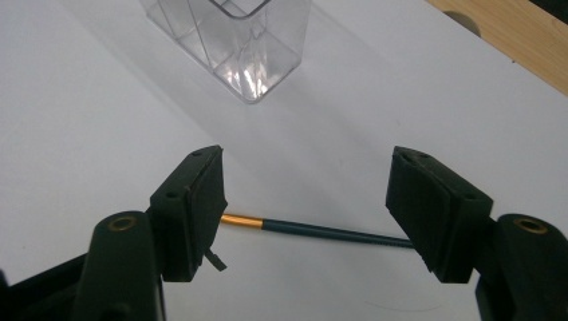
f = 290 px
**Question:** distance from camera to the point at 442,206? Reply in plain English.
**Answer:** 7.3 cm, roughly.

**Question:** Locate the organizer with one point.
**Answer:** 248,47

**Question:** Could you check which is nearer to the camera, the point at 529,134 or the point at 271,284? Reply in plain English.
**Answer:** The point at 271,284 is in front.

